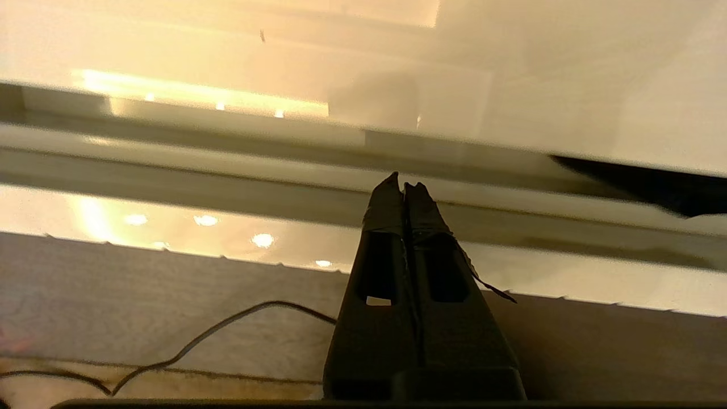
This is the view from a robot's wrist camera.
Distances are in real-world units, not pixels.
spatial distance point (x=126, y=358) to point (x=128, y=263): 18.2 centimetres
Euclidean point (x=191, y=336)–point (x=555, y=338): 60.6 centimetres
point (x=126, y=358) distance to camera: 63.5 centimetres
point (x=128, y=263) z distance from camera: 58.8 centimetres
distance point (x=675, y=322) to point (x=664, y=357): 6.4 centimetres
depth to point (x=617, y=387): 62.9 centimetres
